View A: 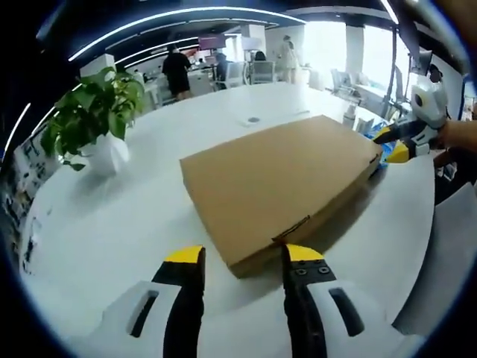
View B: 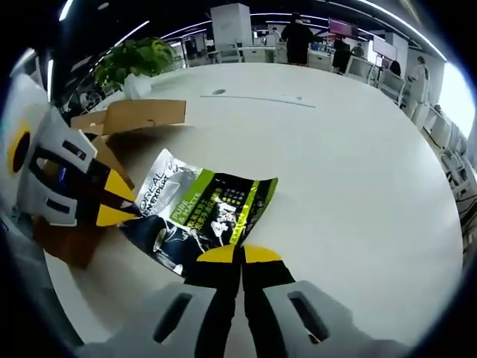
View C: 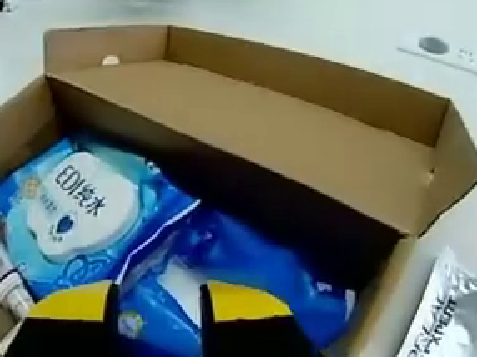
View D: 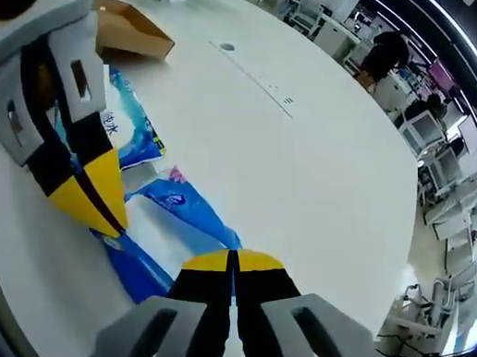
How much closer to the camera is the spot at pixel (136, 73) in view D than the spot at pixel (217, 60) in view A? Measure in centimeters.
202.6 centimetres

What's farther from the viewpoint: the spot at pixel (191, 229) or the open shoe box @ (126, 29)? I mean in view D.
The open shoe box @ (126, 29)

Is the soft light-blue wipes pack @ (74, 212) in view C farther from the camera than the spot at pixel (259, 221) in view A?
Yes

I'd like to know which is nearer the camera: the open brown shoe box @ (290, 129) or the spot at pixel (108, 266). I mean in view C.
The spot at pixel (108, 266)

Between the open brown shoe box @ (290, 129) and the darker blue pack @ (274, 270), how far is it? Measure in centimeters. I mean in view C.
10.0 centimetres

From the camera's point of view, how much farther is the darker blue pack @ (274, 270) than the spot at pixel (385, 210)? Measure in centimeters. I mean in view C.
2.2 centimetres

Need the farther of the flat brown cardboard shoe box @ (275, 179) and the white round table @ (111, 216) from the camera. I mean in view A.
The white round table

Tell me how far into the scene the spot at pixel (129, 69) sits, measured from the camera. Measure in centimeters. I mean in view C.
30.7 centimetres

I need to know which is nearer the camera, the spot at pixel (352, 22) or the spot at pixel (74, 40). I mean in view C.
The spot at pixel (74, 40)

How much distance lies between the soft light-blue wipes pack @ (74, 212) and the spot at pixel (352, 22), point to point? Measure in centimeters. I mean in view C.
39.9 centimetres

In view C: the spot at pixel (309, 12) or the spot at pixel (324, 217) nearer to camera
The spot at pixel (324, 217)

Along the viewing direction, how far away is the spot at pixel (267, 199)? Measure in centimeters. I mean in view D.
25.2 centimetres

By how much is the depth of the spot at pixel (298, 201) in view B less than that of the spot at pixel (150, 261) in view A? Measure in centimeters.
3.2 centimetres

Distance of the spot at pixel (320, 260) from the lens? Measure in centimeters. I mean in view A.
8.5 centimetres

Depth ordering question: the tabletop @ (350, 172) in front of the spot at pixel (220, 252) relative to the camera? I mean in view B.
No

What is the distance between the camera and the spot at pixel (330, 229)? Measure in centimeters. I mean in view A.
20.3 centimetres

